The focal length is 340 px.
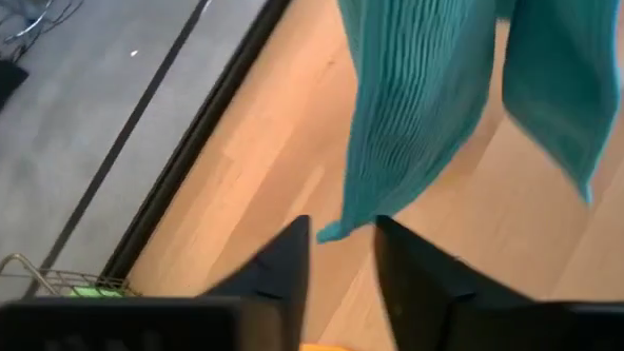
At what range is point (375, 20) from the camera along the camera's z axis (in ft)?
0.269

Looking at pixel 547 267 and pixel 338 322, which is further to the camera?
pixel 338 322

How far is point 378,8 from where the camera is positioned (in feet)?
0.265

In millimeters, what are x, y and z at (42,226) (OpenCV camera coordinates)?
(-1431, 268, 1786)

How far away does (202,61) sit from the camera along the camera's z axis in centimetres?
167.9

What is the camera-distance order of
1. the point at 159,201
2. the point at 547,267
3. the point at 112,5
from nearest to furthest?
the point at 547,267, the point at 159,201, the point at 112,5

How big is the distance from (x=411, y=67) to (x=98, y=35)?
2.540 metres

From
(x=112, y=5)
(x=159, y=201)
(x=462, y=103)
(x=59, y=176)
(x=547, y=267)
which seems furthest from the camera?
(x=112, y=5)

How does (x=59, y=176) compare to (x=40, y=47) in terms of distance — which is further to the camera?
(x=40, y=47)

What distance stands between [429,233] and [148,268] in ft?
1.064

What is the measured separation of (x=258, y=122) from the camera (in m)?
0.407

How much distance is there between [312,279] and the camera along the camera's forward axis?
33.6 cm

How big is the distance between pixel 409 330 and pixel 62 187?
2.210m

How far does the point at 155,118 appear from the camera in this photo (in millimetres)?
1693

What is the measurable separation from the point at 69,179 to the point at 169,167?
1800 mm

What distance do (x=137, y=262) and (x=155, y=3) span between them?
6.588ft

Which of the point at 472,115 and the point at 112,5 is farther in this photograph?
the point at 112,5

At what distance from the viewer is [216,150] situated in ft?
1.369

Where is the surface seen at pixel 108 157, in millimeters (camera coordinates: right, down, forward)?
(-1054, -93, 1745)

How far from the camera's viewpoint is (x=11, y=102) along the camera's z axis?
223.3cm

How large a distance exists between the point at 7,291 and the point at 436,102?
238.4 centimetres

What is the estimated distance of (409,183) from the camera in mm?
115

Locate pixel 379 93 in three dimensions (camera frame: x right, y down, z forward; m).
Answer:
(0.018, -0.022, 0.090)
